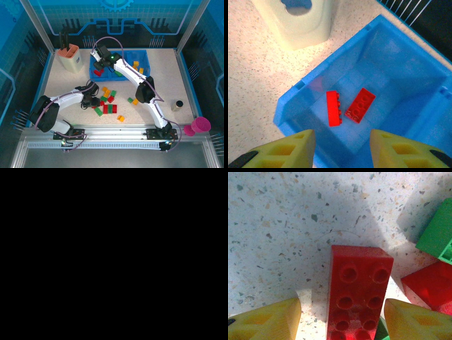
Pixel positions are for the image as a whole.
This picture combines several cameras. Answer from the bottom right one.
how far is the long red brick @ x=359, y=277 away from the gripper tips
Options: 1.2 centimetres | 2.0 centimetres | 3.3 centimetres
3.3 centimetres
